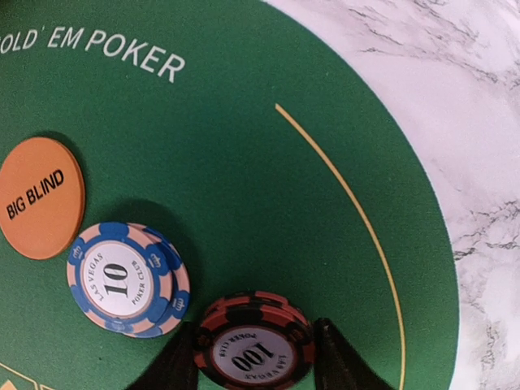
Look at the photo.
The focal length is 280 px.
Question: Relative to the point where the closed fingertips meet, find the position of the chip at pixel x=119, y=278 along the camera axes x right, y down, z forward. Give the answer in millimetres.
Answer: [-46, -23, -10]

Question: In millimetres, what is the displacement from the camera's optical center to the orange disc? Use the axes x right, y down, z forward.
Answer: [-82, -3, 88]

